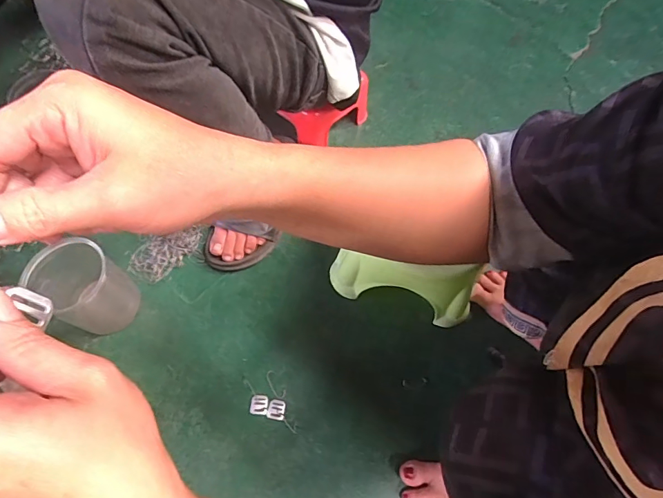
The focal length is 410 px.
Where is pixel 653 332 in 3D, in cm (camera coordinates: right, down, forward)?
(15.8, 4.1, 20.3)

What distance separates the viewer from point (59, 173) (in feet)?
0.62

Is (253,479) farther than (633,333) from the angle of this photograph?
Yes

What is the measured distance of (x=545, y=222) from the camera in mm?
254

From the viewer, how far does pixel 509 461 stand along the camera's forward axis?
0.26 m

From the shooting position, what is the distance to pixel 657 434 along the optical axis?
0.630 feet

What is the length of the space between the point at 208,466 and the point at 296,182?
0.52m

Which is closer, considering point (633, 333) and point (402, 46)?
point (633, 333)

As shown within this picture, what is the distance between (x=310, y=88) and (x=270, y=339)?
38.4cm

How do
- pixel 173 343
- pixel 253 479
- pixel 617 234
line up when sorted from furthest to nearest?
pixel 173 343 > pixel 253 479 > pixel 617 234

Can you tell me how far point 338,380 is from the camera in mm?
636

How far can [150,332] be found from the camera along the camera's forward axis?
2.126 ft

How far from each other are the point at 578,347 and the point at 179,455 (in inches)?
21.56

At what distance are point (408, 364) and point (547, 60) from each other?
0.85 metres

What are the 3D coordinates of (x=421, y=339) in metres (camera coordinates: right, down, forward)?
(0.147, 0.148, 0.674)

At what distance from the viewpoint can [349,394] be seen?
2.056 feet

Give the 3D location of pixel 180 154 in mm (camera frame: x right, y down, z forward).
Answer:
(-63, -39, 172)

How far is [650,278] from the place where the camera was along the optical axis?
0.21 metres

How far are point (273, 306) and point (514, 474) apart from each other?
46.8cm

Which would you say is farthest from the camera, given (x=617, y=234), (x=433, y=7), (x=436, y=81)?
(x=433, y=7)

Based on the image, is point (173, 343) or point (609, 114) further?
point (173, 343)

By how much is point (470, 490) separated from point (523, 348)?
0.42 metres

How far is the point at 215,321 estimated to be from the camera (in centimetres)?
66.1
